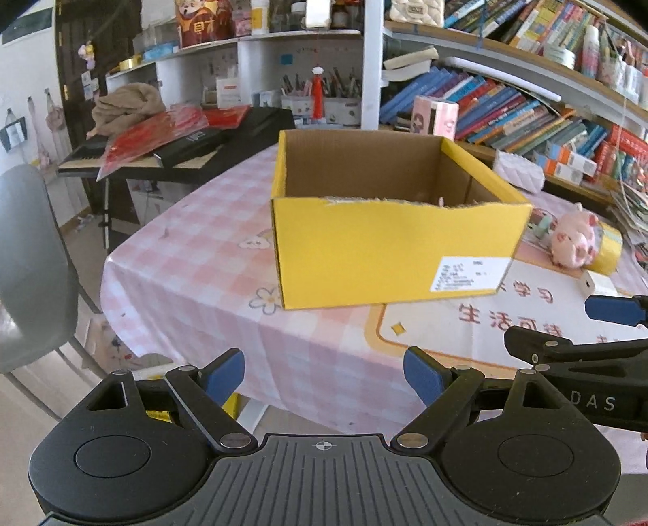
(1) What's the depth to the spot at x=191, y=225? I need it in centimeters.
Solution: About 40.1 centimeters
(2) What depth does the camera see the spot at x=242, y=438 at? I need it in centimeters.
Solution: About 6.0 centimeters
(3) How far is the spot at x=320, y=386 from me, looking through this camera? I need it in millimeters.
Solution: About 295 millimeters
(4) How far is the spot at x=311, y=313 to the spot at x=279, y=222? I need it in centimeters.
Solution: About 10.0 centimeters
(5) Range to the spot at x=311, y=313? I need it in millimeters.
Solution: About 284 millimeters
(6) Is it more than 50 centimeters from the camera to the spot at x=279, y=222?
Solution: No
